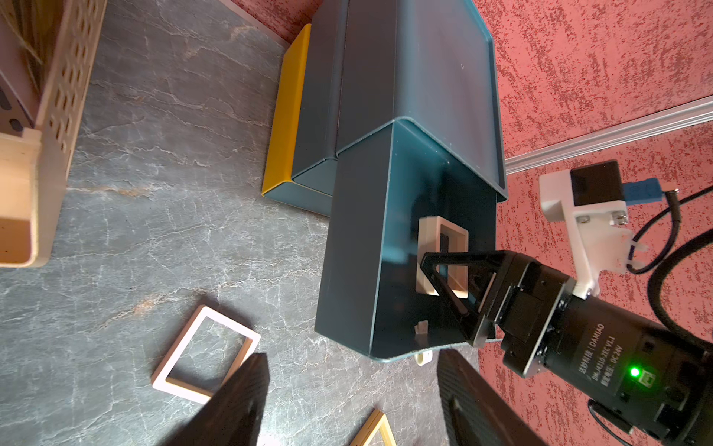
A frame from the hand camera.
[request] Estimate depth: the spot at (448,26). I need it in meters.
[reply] The depth is 0.228 m.
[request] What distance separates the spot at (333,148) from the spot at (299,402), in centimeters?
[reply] Somewhere around 29.5 cm.
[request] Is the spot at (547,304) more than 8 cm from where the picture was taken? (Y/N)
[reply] Y
